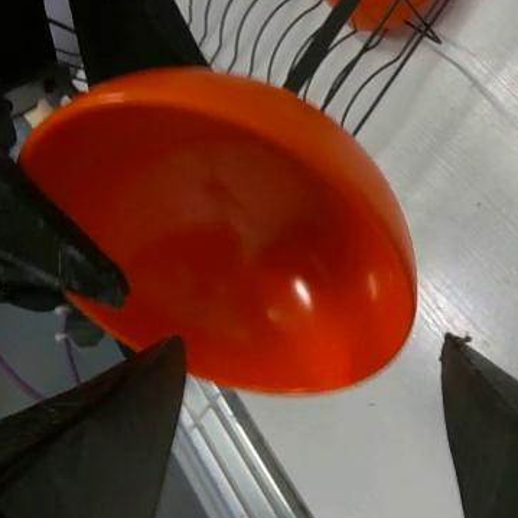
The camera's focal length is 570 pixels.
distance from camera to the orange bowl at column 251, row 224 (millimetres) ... 185
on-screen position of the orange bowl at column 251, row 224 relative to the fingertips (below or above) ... above
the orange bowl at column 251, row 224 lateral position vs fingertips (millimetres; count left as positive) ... 21
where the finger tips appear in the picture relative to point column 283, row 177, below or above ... below
